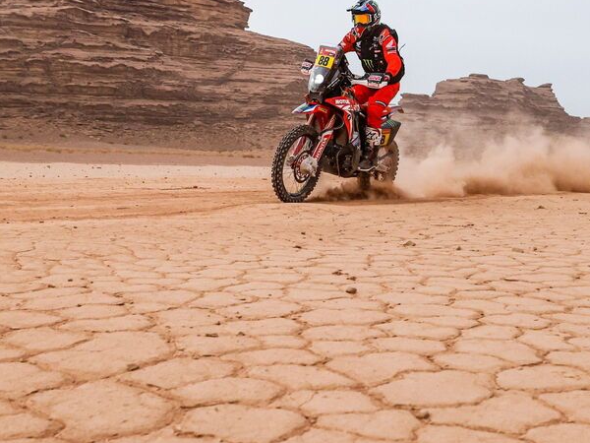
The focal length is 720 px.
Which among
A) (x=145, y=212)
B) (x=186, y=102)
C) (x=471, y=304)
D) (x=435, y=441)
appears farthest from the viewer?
(x=186, y=102)

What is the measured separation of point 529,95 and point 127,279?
71.1 meters

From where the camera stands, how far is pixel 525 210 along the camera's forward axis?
764 cm

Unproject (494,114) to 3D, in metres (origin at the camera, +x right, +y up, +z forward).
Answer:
(18.09, 9.65, 65.69)

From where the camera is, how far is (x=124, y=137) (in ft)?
146

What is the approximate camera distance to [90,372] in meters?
2.23

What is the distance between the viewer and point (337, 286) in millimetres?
3588

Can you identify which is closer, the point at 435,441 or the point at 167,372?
the point at 435,441

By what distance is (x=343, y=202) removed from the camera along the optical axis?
8.22 metres

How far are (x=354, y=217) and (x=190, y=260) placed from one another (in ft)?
8.82

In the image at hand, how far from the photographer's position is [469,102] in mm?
66264

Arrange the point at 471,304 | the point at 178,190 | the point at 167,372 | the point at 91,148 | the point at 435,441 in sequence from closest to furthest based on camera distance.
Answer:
the point at 435,441 → the point at 167,372 → the point at 471,304 → the point at 178,190 → the point at 91,148

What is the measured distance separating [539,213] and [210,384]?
5.95 m

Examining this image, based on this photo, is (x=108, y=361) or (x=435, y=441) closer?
(x=435, y=441)

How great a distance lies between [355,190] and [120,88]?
40.6 metres

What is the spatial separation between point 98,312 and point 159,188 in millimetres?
7380

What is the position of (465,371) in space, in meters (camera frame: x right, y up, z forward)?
(0.54, -0.48, 2.26)

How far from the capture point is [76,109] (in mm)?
45328

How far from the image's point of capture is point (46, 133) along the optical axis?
42.8 m

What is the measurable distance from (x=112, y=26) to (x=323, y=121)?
4642 cm

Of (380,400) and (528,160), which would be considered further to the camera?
(528,160)

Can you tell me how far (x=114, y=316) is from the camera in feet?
9.59

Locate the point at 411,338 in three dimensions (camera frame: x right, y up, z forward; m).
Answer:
(0.43, -0.43, 2.66)
